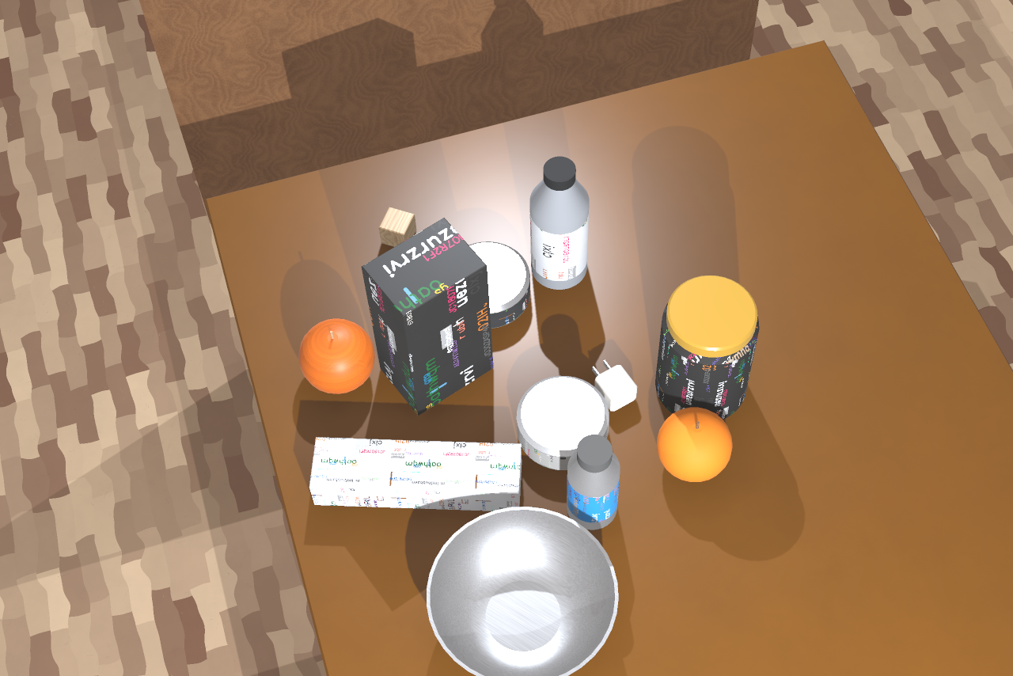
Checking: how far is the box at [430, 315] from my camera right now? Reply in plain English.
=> The z-distance from the camera to the box at [430, 315] is 1.32 m.
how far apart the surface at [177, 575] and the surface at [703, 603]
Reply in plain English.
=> The straight-line distance between the surface at [177, 575] and the surface at [703, 603] is 0.95 m.
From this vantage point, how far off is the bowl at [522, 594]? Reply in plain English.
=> The bowl at [522, 594] sits 1.34 m from the camera.
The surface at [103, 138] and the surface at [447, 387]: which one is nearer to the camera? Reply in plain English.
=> Of the surface at [103, 138] and the surface at [447, 387], the lower depth value goes to the surface at [447, 387].
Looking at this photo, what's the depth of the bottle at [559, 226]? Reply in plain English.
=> The bottle at [559, 226] has a depth from the camera of 1.43 m.
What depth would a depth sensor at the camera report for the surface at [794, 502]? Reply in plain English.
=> Seen from the camera, the surface at [794, 502] lies at a depth of 1.38 m.
